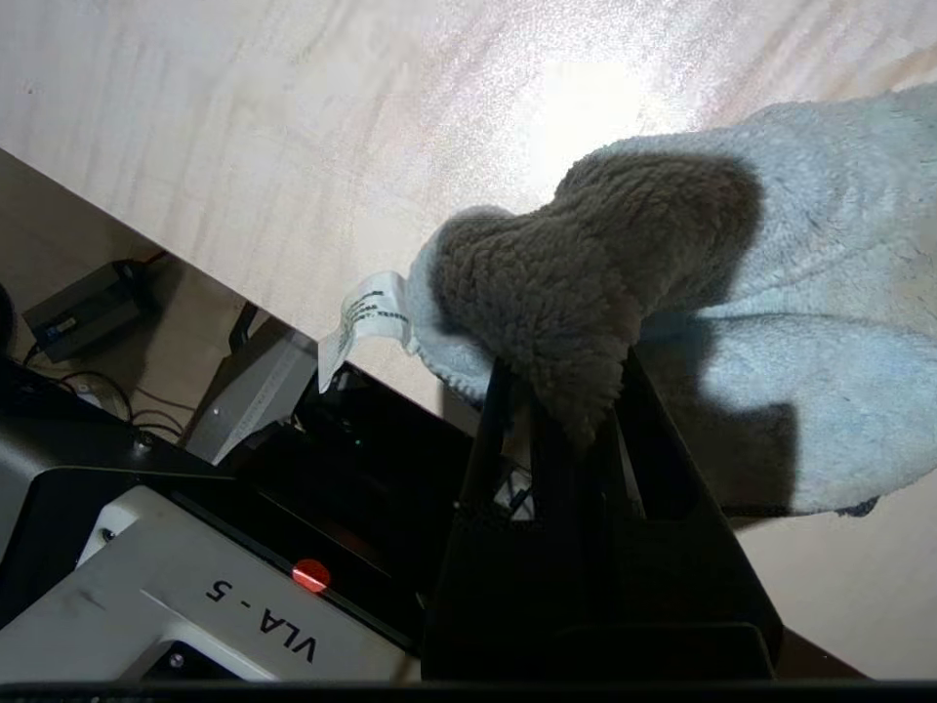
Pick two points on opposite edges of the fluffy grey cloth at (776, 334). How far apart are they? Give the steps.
Actual span ≈ 11.9 cm
Endpoints: (732, 127), (814, 510)
Span in pixels = √((814 − 732)² + (510 − 127)²) = 392 px
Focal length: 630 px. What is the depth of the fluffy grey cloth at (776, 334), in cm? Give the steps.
Distance from the camera = focal length × actual span / span in pixels = 630 × 11.9 / 392 = 19.1 cm
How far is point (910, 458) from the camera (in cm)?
18.0
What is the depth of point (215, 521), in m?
0.333
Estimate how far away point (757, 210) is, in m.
0.172
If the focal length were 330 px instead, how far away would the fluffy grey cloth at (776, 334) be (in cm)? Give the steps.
Distance from the camera = focal length × actual span / span in pixels = 330 × 11.9 / 392 = 10.0 cm
